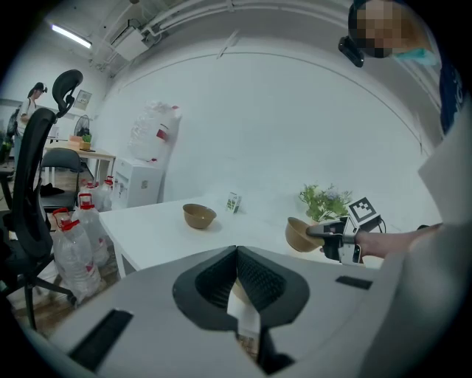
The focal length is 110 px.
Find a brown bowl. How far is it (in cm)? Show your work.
Position in the image: (194, 218)
Edges: (184, 213), (212, 220)
Apparent span = √((212 − 184)² + (220 − 213)²) = 29 px
Real span ≈ 9.0 cm
Distance = focal length × real span / apparent span = 110 × 9.0 / 29 = 34.1 cm
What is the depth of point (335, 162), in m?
0.557
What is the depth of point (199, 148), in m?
0.767
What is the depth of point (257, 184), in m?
0.678
